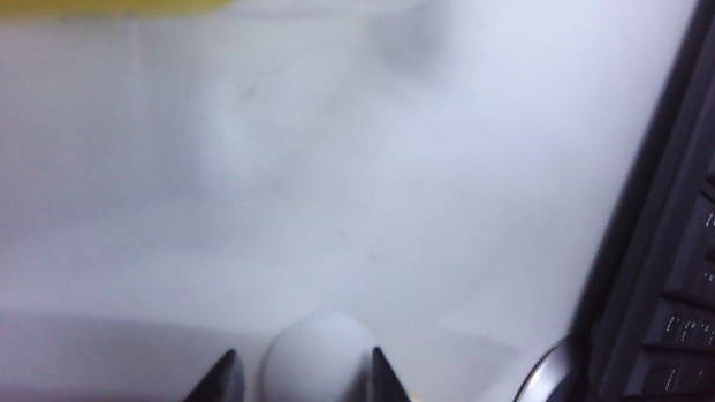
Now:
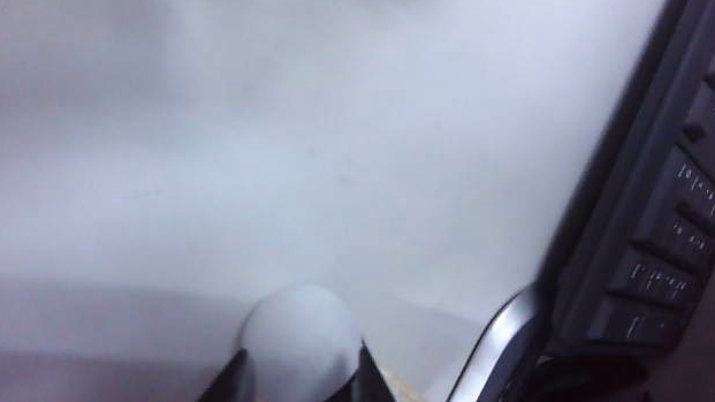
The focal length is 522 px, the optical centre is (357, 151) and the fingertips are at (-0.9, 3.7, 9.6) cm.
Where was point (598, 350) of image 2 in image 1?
out of view
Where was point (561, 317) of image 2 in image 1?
[597, 375]
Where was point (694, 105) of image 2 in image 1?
out of view
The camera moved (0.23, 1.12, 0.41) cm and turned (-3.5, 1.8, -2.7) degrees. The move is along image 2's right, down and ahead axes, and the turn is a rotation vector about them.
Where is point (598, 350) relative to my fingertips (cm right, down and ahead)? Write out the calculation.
Same point in image 1: out of view, so can't triangulate
Depth by eye: about 19.9 cm
Right of the camera = (x - centre x) * depth / focal length = (598 - 357) * 19.9 / 522 = 9.2 cm
Down from the camera = (y - centre y) * depth / focal length = (350 - 151) * 19.9 / 522 = 7.6 cm
From the fingertips = (right, down, depth) - fingertips = (9.2, 7.6, 19.9) - (-0.9, 3.7, 9.6) = (10.1, 3.9, 10.3) cm
Between the fingers? no
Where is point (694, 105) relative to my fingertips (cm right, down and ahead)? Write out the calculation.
Same point in image 1: out of view, so can't triangulate
Depth by eye: about 17.9 cm
Right of the camera = (x - centre x) * depth / focal length = (694 - 357) * 17.9 / 522 = 11.6 cm
Down from the camera = (y - centre y) * depth / focal length = (105 - 151) * 17.9 / 522 = -1.6 cm
From the fingertips = (right, down, depth) - fingertips = (11.6, -1.6, 17.9) - (-0.9, 3.7, 9.6) = (12.5, -5.3, 8.3) cm
Between the fingers? no
